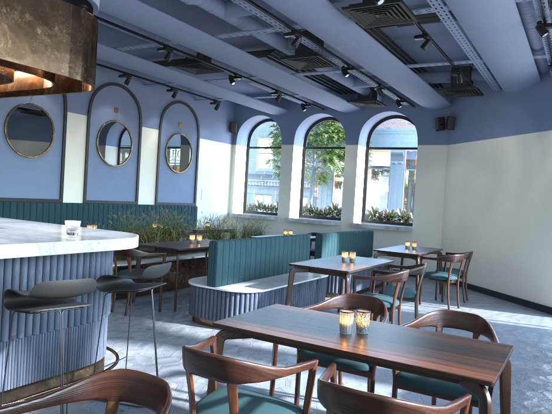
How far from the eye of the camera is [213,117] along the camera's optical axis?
12.3m

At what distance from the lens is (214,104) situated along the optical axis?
11.4 m

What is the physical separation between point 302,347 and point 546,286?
6.23 meters

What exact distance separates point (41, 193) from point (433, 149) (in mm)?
7281

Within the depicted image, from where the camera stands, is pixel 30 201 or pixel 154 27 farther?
pixel 30 201

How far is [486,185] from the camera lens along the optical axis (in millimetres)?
9128

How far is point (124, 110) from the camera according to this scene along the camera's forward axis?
393 inches

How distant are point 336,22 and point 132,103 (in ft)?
18.2

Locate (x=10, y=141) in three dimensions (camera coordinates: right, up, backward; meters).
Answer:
(-4.04, 1.00, -8.05)

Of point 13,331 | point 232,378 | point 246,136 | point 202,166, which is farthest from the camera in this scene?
point 246,136

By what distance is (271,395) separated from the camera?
3457 mm

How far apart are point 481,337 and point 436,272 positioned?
1.85 m

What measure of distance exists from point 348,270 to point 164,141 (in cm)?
666

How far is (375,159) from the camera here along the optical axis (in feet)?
38.2

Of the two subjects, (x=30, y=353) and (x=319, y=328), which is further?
(x=30, y=353)

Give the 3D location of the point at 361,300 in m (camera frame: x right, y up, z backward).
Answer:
(0.61, -0.67, -3.78)

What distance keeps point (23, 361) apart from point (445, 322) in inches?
108

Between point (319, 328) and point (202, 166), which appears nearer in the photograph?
point (319, 328)

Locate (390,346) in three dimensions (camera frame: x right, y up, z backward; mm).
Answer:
(567, -689, -2589)

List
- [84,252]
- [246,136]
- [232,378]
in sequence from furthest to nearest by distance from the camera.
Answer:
[246,136] > [84,252] > [232,378]

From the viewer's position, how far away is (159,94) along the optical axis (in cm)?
1073

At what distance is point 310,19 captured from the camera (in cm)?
563

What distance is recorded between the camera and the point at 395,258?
1088 cm
